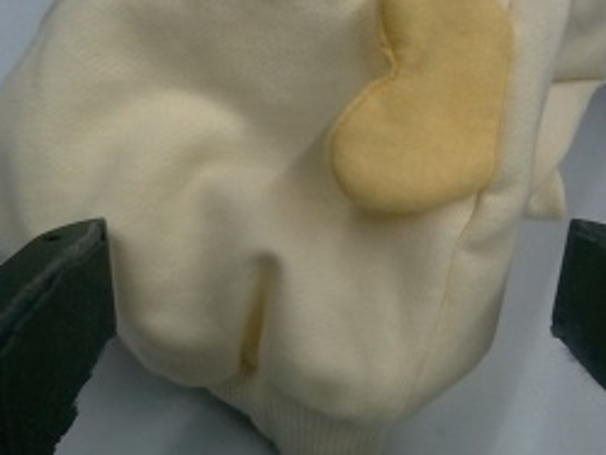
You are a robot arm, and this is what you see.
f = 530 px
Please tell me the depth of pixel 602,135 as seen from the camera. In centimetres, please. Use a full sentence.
Measured from the camera, pixel 602,135 is 23.0 centimetres away.
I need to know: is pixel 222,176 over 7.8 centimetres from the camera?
Yep.
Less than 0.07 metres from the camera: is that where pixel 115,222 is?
Nope.
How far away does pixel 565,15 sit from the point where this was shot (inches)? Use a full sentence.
Relative to the camera, pixel 565,15 sits at a depth of 4.2 inches.
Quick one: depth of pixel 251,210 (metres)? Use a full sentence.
The distance from the camera to pixel 251,210 is 0.103 metres.
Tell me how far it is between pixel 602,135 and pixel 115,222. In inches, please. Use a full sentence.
Pixel 602,135 and pixel 115,222 sit about 8.4 inches from each other.
